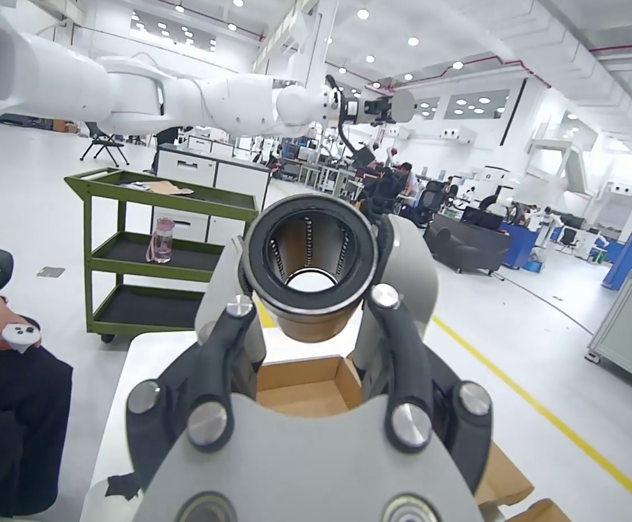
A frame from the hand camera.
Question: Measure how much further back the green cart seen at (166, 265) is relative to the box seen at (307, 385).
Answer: 0.68 m

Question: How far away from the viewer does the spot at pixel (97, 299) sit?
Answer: 1.53 m

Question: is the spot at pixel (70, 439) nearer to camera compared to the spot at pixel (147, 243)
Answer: yes

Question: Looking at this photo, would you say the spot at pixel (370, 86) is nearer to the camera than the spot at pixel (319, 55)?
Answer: no

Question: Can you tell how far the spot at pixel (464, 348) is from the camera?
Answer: 1.80 m

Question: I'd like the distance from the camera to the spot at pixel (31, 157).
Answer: 3.66 m

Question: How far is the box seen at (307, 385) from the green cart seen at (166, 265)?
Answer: 0.99 m

